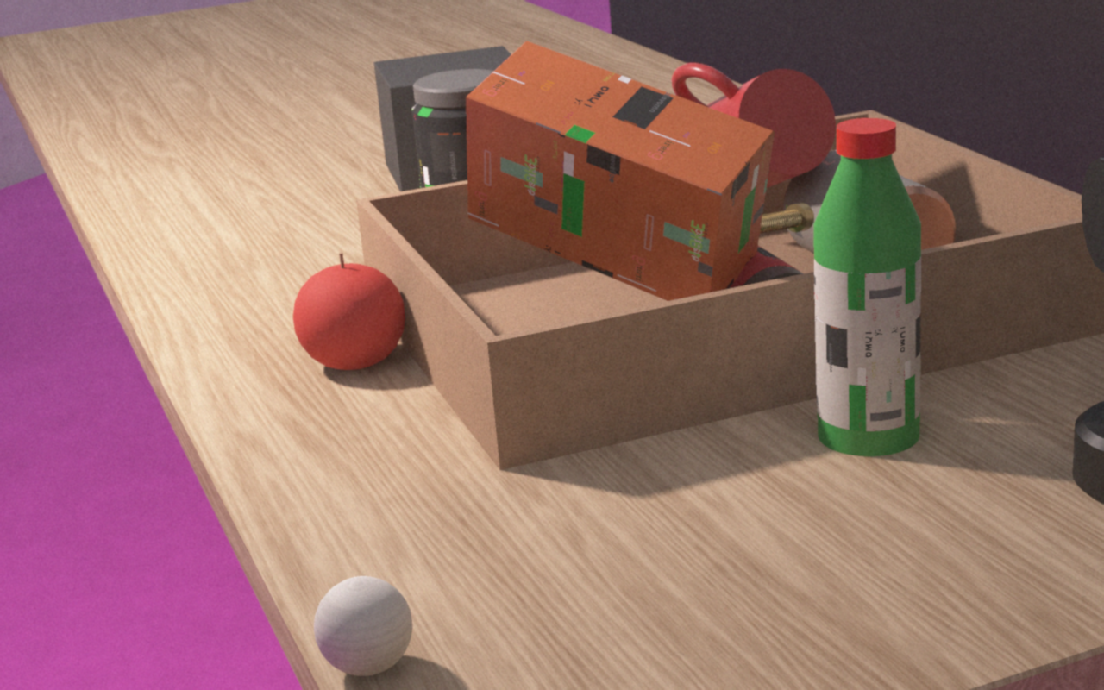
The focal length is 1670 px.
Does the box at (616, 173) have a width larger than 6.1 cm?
yes
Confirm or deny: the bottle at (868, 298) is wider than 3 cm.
yes
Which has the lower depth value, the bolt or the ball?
The ball, I think.
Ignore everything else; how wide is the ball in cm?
I'd put it at 4.2 cm.
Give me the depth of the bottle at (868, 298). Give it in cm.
Maybe 85.5 cm.
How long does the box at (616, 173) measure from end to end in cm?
I'd put the box at (616, 173) at 18.5 cm.
